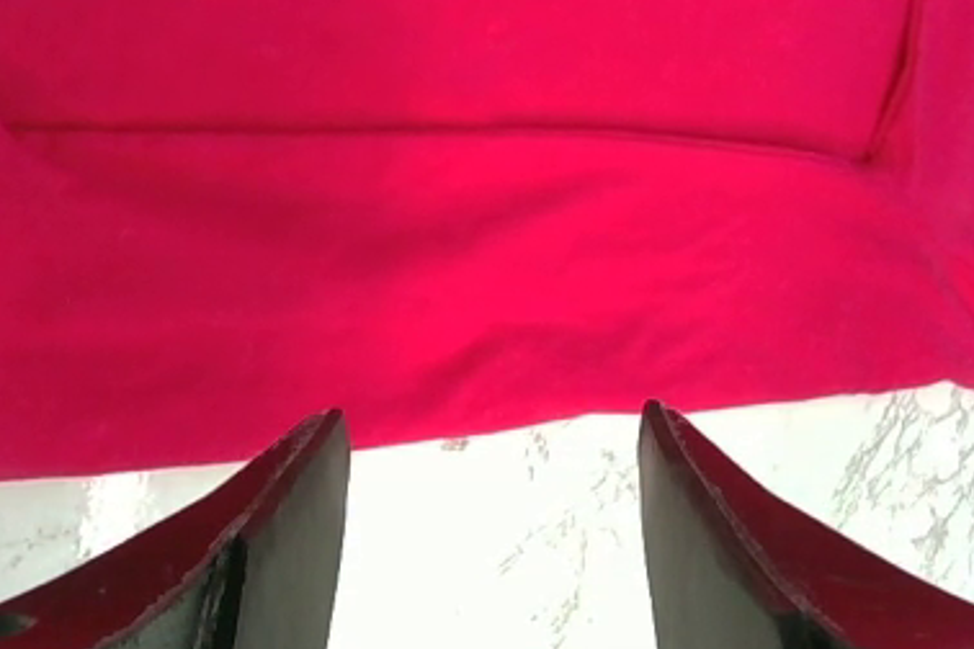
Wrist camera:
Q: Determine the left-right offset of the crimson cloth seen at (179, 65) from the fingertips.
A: Just about 3.1 in to the left.
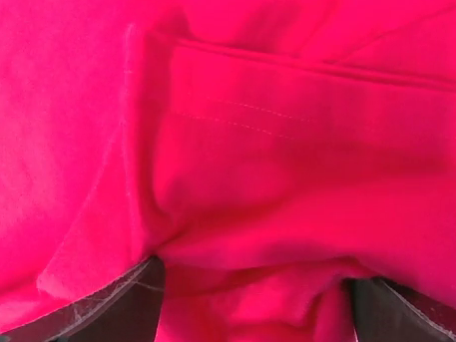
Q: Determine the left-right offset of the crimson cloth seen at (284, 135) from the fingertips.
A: Just about 0.4 in to the right.
